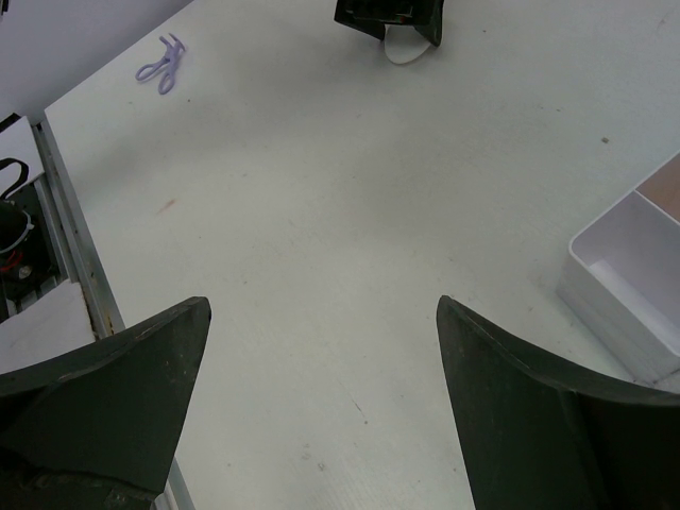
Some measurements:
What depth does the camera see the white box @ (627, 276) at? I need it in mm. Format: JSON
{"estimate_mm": 312}
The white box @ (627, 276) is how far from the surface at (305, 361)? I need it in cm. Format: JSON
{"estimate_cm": 26.6}
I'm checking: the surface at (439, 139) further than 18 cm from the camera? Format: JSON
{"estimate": true}
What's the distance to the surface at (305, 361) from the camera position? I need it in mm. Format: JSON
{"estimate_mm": 366}
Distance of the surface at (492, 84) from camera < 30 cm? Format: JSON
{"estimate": false}
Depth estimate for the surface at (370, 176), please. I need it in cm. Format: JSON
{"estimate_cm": 43.9}
